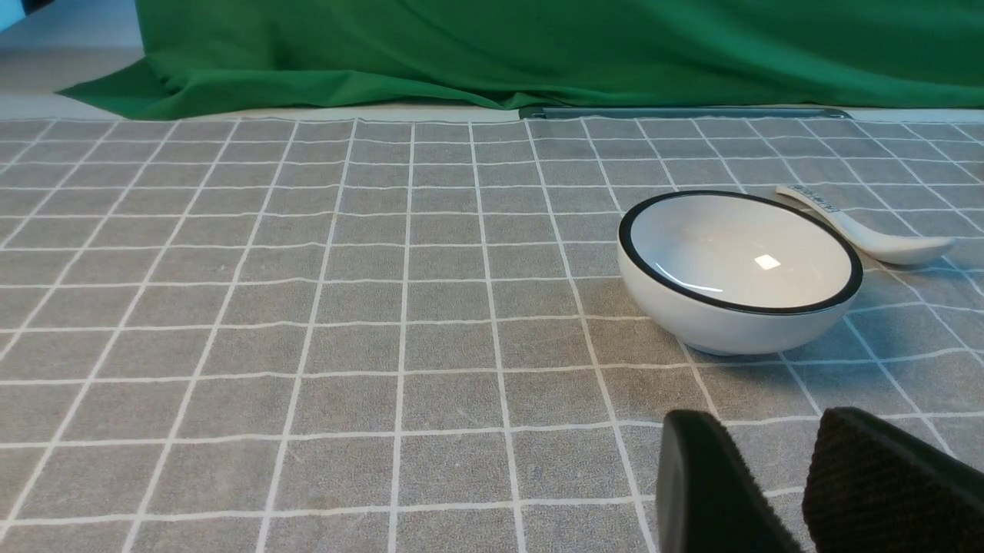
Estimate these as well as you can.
Pick the farther one: the black-rimmed bowl or the printed spoon. printed spoon
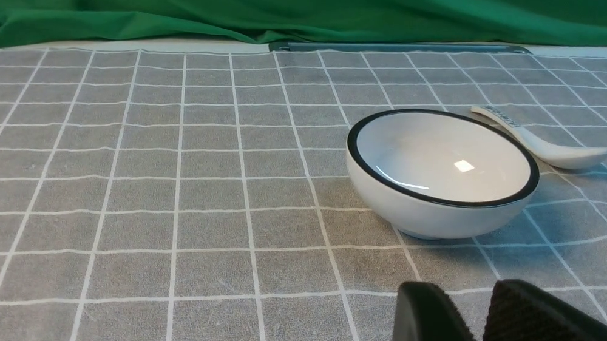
Pick the farther one: the black-rimmed bowl or the printed spoon. printed spoon
